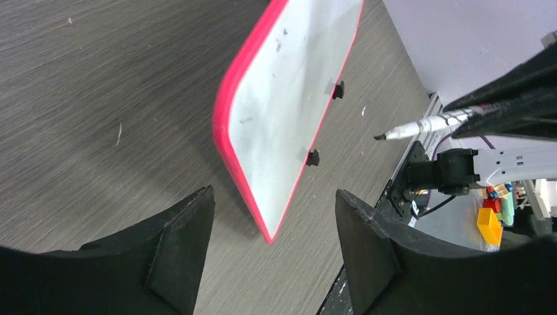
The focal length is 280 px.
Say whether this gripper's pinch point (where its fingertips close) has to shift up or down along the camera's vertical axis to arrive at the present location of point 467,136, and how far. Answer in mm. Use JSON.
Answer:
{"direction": "up", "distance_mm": 33}

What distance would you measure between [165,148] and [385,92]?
505mm

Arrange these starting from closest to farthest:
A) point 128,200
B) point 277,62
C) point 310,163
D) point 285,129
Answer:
point 277,62 → point 285,129 → point 128,200 → point 310,163

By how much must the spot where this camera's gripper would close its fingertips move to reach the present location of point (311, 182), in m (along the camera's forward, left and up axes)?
(0.316, -0.057, -0.019)

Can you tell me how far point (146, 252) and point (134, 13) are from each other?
1.133 feet

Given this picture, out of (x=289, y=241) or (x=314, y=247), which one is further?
(x=314, y=247)

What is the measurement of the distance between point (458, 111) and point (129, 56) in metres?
0.326

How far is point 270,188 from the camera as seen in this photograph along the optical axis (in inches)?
9.76

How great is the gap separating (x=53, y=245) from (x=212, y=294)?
0.570ft

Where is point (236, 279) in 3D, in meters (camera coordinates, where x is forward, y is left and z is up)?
(0.363, 0.053, -0.154)

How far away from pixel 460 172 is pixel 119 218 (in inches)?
22.16

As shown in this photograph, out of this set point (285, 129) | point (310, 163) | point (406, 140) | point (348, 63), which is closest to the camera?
point (285, 129)

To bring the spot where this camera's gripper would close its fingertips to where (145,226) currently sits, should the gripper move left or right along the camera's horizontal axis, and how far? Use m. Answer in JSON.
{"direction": "left", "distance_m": 0.040}

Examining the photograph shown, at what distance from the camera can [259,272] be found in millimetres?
384

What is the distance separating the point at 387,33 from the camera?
68.1cm

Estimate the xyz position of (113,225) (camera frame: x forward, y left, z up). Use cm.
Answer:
(28.7, 16.8, -6.7)

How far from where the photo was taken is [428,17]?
2.276 feet

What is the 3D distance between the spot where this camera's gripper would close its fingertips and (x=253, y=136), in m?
0.033

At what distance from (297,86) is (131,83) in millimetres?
204

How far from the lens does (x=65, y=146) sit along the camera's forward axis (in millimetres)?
271

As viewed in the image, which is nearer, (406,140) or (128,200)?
(128,200)

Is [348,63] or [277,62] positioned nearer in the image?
[277,62]

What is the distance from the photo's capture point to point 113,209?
0.289 meters

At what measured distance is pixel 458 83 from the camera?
0.761 meters

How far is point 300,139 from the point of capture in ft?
1.059

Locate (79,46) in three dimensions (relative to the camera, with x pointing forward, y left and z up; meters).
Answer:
(0.289, 0.204, 0.116)

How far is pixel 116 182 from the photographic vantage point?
0.965ft
